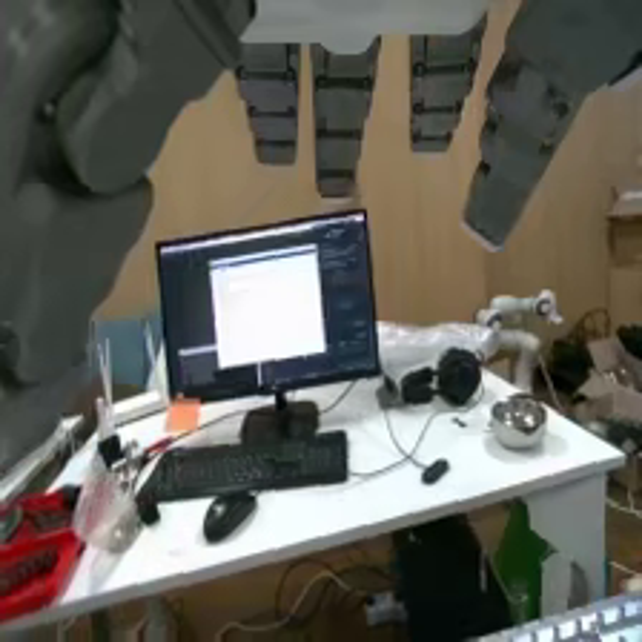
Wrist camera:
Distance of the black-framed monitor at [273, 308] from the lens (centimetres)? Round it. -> around 101 cm
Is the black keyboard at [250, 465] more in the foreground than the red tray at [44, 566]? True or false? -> false
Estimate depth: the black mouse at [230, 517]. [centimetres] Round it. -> around 70 cm
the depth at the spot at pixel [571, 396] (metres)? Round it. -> around 2.67 m
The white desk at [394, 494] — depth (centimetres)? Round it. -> around 73 cm
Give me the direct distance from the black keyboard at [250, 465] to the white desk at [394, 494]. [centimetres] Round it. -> around 32 cm
